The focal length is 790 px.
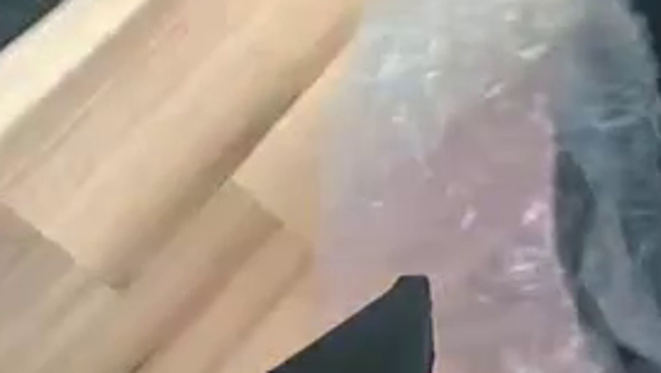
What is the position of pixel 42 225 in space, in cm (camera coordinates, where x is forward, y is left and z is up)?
(18.6, 6.0, -0.8)

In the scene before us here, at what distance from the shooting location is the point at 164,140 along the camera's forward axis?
20.0cm

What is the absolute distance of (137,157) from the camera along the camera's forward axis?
19.7cm

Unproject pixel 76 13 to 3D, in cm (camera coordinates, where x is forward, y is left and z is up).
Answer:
(19.7, 5.7, 4.0)

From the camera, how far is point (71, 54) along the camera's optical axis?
0.639ft

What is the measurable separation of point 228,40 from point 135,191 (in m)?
0.05

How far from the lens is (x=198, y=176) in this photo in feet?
0.66

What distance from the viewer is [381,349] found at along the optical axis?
0.08 metres

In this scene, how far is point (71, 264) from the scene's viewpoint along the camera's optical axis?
186 millimetres

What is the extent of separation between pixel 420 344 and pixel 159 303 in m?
0.11

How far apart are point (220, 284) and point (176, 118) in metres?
0.04

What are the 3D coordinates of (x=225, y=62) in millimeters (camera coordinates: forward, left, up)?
(211, 25, 32)

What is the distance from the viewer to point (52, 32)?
194 mm

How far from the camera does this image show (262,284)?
8.04 inches

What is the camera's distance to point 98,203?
0.627 feet
